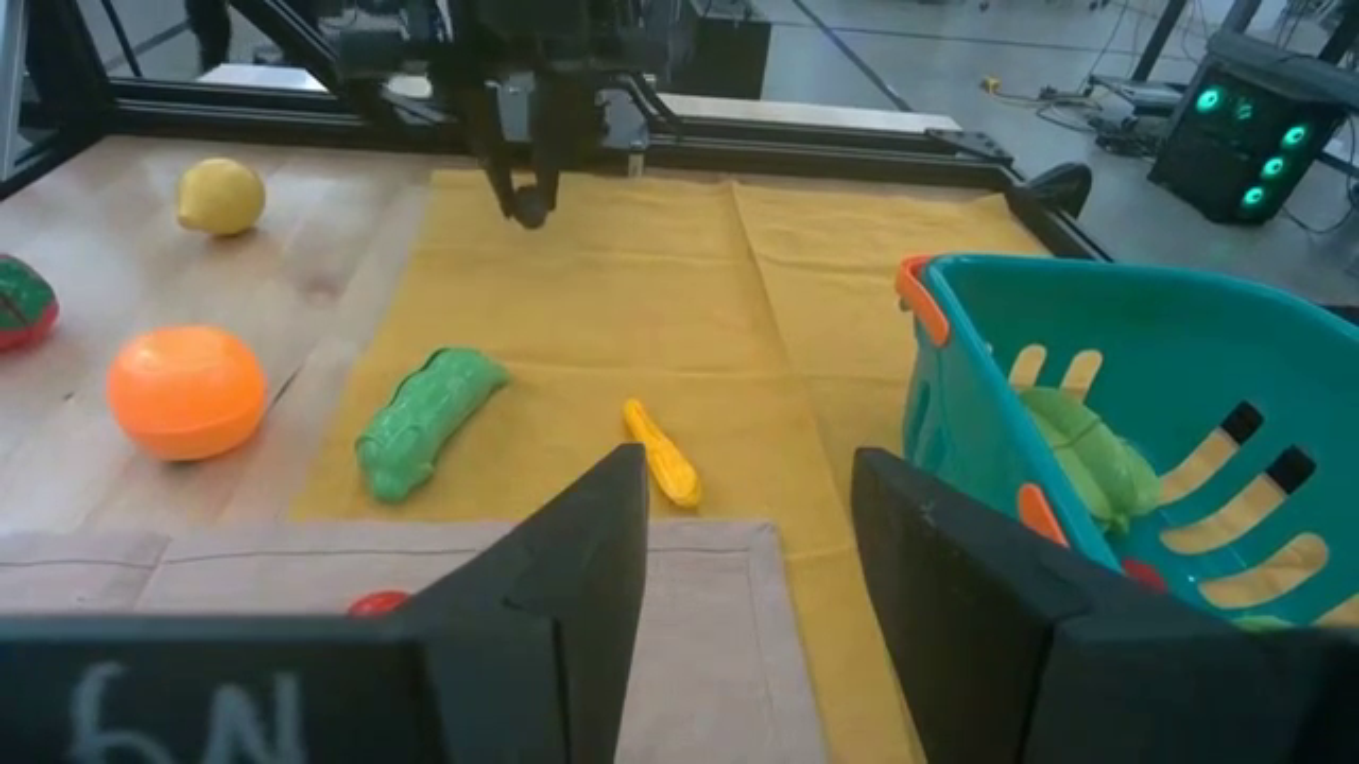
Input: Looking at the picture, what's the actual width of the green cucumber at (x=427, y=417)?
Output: 3.0 cm
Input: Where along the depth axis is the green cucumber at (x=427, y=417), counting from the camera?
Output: 28.4 cm
